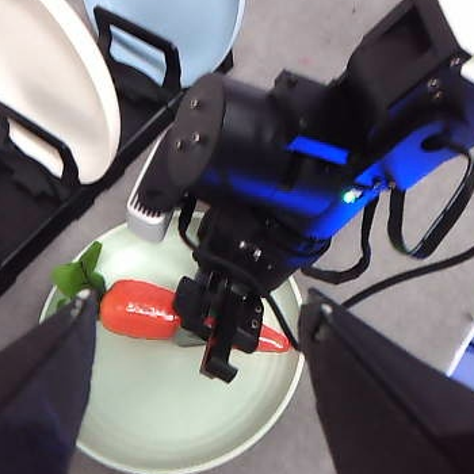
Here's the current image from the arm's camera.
Work out how far left or right the cream-white round plate at pixel (22, 52) is from the claw. [centimeters] left: 15.0 centimetres
Say the depth of the cream-white round plate at pixel (22, 52). [centimeters] 52.0 centimetres
